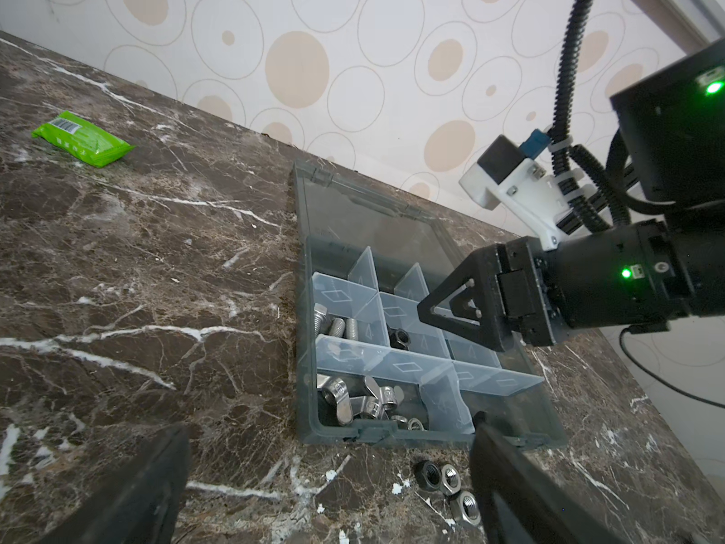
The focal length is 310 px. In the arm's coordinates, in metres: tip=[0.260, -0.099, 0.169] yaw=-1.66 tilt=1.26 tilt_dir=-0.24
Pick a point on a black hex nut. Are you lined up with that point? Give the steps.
Black hex nut: pixel (426, 471)
Going straight down, the gripper lands at: (217, 521)
Offset right in the picture ≈ 0.180 m
Offset up in the picture ≈ 0.042 m
Picture right, in the arm's axes = (cos(yaw), sin(yaw)) = (cos(-1.66), sin(-1.66)) = (-0.089, -0.996)
Picture up, in the arm's axes = (-sin(yaw), cos(yaw)) = (0.996, -0.089)
Move = offset right × picture right + offset up × picture up = 0.180 × (-0.089, -0.996) + 0.042 × (0.996, -0.089) = (0.026, -0.183) m
Target = tip + move = (0.260, -0.099) + (0.026, -0.183) = (0.286, -0.282) m
Distance to move = √(0.026² + (-0.183)²) = 0.185 m
Lined up (within 0.02 m)? 0.185 ≥ 0.02, so no
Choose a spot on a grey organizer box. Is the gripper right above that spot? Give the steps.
Grey organizer box: pixel (365, 216)
Going straight down, the gripper lands at: (217, 521)
Offset right in the picture ≈ 0.150 m
Offset up in the picture ≈ 0.386 m
Picture right, in the arm's axes = (cos(yaw), sin(yaw)) = (cos(-1.66), sin(-1.66)) = (-0.089, -0.996)
Picture up, in the arm's axes = (-sin(yaw), cos(yaw)) = (0.996, -0.089)
Move = offset right × picture right + offset up × picture up = 0.150 × (-0.089, -0.996) + 0.386 × (0.996, -0.089) = (0.371, -0.184) m
Target = tip + move = (0.260, -0.099) + (0.371, -0.184) = (0.631, -0.283) m
Distance to move = √(0.371² + (-0.184)²) = 0.414 m
Lined up (within 0.02 m)? 0.414 ≥ 0.02, so no
